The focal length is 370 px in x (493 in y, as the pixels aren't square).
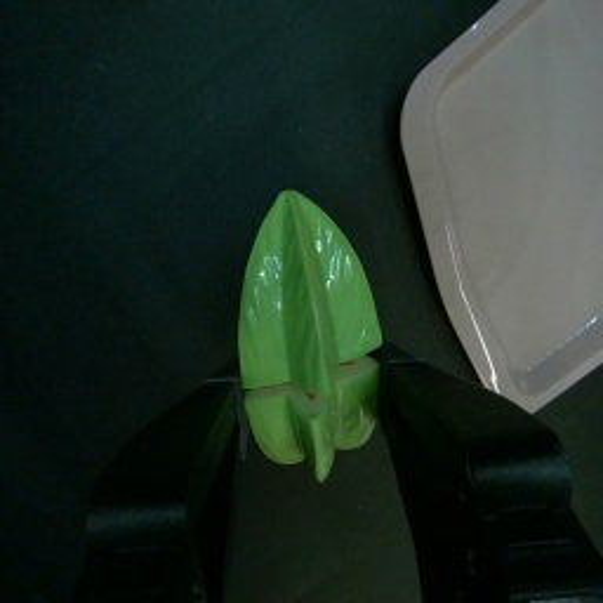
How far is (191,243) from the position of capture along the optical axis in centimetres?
16.5

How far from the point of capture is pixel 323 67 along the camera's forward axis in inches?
6.02

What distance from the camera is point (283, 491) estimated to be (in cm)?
19.9

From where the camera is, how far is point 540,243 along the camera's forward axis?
0.18 metres

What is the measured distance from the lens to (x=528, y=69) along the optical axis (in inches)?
6.32

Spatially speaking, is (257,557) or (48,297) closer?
(48,297)

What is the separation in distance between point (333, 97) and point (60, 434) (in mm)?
178

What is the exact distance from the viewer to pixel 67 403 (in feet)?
0.59

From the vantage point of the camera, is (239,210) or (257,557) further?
(257,557)

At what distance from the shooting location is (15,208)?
0.15 meters

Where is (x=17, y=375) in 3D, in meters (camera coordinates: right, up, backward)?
(-0.135, -0.025, -0.173)

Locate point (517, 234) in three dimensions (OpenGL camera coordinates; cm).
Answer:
(10.5, 2.6, -17.9)

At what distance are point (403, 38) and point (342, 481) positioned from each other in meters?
0.16

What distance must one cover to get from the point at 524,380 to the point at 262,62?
0.18m

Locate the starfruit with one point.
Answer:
(307,295)

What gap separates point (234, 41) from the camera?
0.484 feet

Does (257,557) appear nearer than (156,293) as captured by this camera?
No

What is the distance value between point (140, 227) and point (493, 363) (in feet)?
0.59
